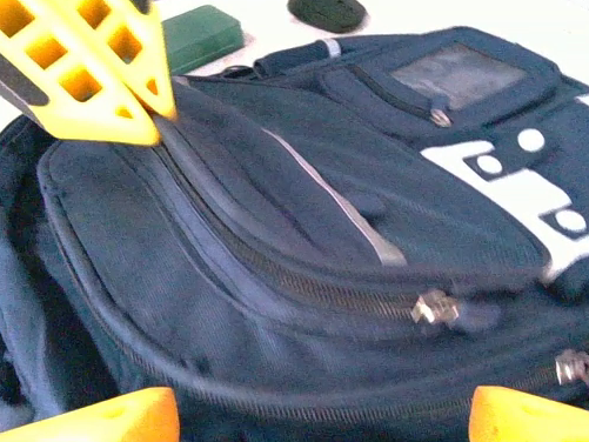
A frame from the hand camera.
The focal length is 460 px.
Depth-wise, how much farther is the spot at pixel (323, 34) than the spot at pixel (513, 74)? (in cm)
Behind the spot at pixel (513, 74), at a greater camera distance, sits the spot at pixel (323, 34), by 17.9 cm.
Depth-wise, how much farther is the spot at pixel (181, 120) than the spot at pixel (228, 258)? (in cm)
Behind the spot at pixel (228, 258), at a greater camera distance, sits the spot at pixel (181, 120), by 2.2 cm.
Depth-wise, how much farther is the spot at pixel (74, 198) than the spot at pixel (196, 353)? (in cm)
Behind the spot at pixel (196, 353), at a greater camera distance, sits the spot at pixel (74, 198), by 4.2 cm.
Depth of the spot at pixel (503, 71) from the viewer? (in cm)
The estimated depth of the spot at pixel (503, 71) from the camera is 35.1 cm.
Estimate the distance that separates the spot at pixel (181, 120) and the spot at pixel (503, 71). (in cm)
Measured in 3D, the distance from the spot at pixel (181, 120) to the spot at pixel (503, 71) is 28.4 cm.
